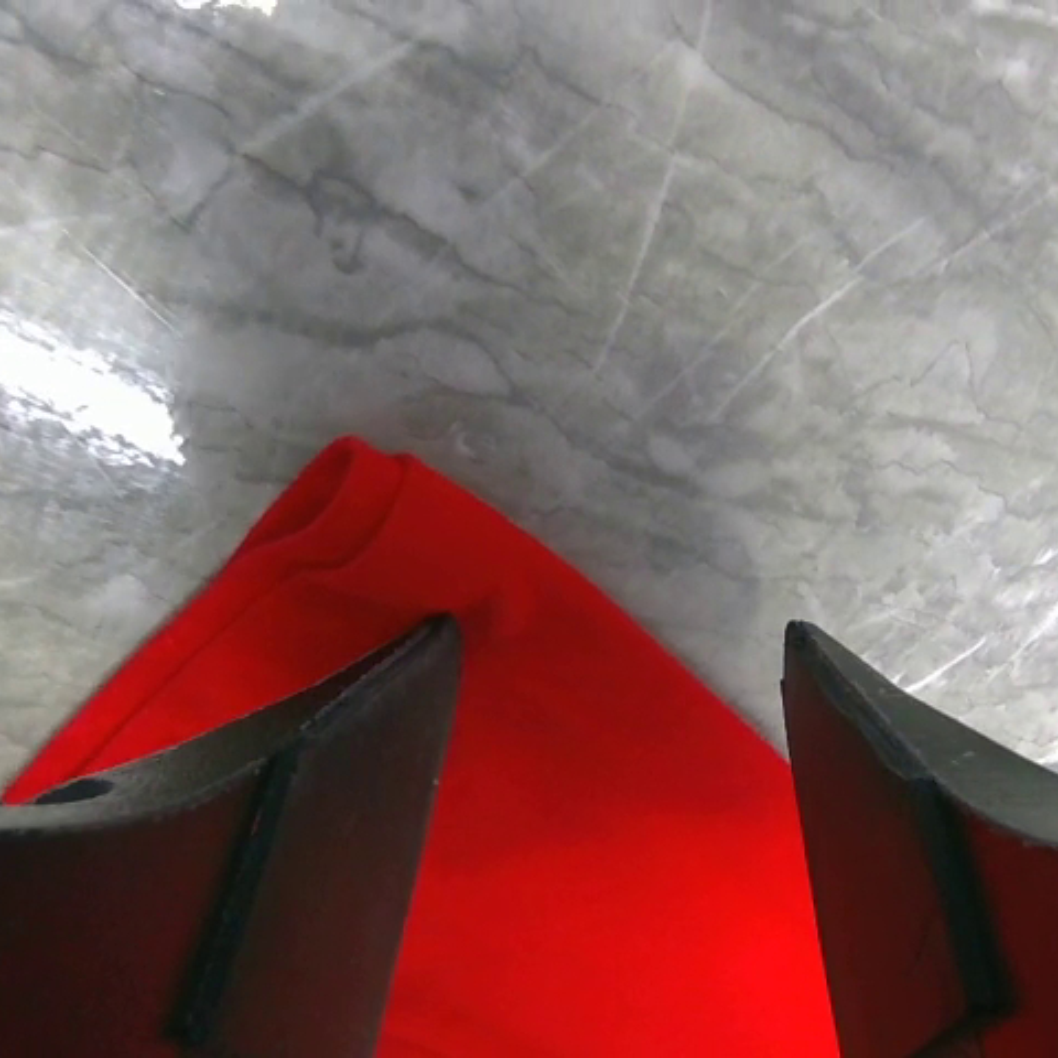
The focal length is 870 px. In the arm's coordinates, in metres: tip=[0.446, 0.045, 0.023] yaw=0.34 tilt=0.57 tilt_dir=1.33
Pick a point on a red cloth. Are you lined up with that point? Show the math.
Red cloth: pixel (563, 794)
Going straight down, the gripper lands at: (594, 606)
Error right in the picture ≈ -0.006 m
Error up in the picture ≈ -0.049 m
Picture right, in the arm's axes = (cos(yaw), sin(yaw)) = (cos(0.34), sin(0.34)) = (0.943, 0.333)
Picture up, in the arm's axes = (-sin(yaw), cos(yaw)) = (-0.333, 0.943)
Move = error right × picture right + error up × picture up = -0.006 × (0.943, 0.333) + (-0.049) × (-0.333, 0.943) = (0.011, -0.048) m
Target = tip + move = (0.446, 0.045) + (0.011, -0.048) = (0.457, -0.003) m
Length of the move = √(0.011² + (-0.048)²) = 0.049 m
Lined up (within 0.02 m)? 0.049 ≥ 0.02, so no
